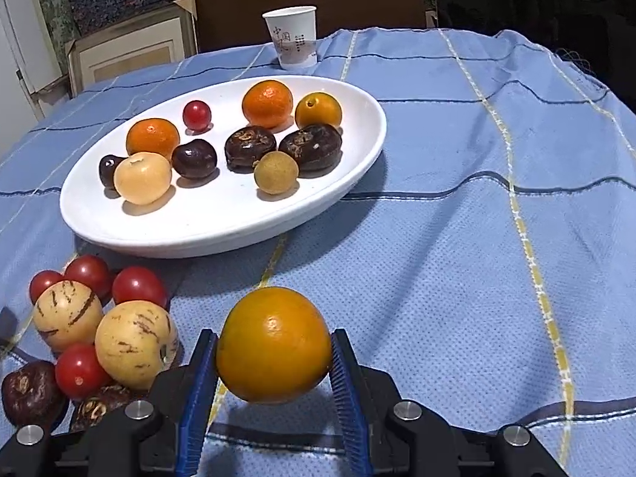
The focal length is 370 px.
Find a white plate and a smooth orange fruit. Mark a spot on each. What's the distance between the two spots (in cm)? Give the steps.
White plate: pixel (223, 214), depth ≈ 24.3 cm
Smooth orange fruit: pixel (274, 353), depth ≈ 10.2 cm
Difference across the image ≈ 6.1 cm
Depth difference = 24.3 − 10.2 = 14.1 cm
Total distance = √(difference across the image² + depth difference²) = √(6.1² + 14.1²) = 15.4 cm
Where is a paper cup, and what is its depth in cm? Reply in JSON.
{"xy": [291, 25], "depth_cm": 42.9}
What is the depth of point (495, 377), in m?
0.133
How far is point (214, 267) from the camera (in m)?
0.218
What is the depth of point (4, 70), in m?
1.095
